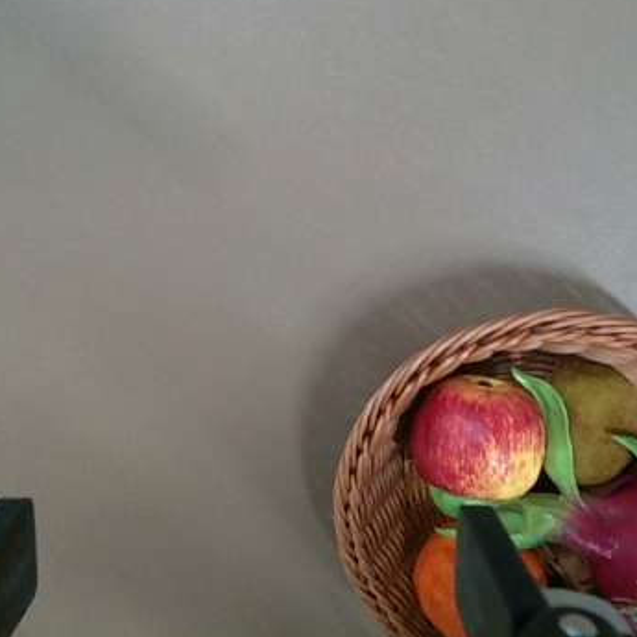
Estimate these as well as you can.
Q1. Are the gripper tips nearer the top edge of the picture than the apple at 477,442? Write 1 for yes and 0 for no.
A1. 0.

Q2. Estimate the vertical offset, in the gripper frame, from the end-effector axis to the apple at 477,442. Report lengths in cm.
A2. Move the gripper 4.4 cm down.

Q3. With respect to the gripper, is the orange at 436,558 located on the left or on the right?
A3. The answer is right.

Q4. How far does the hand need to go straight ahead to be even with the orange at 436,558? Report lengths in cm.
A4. Close to 25.1 cm.

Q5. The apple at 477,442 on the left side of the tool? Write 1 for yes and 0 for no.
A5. 0

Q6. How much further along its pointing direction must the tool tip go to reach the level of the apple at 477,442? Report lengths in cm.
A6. Something like 21.2 cm.

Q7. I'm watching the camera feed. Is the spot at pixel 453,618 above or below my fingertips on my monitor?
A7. The spot at pixel 453,618 appears below the fingertips in the picture.

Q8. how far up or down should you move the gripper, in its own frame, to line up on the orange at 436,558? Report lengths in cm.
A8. Shift 12.8 cm down.

